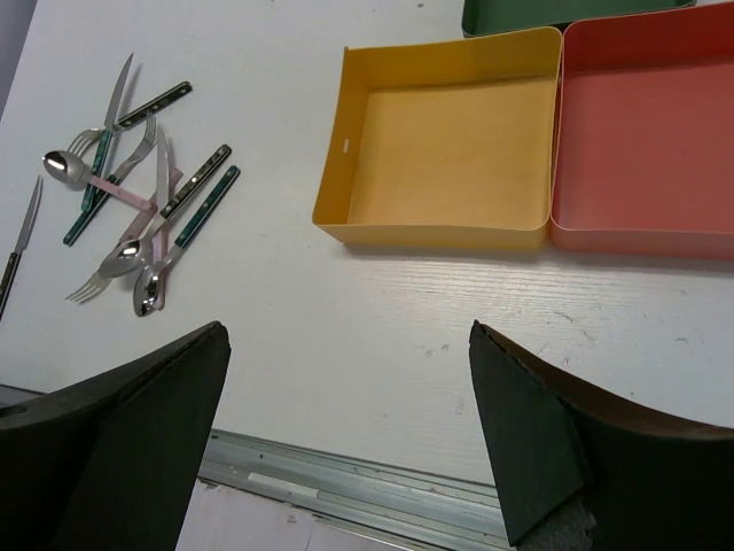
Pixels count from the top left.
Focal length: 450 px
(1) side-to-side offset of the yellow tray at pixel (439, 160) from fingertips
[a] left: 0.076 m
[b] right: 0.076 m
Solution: b
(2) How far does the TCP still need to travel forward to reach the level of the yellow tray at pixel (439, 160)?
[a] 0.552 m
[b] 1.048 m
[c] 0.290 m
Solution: c
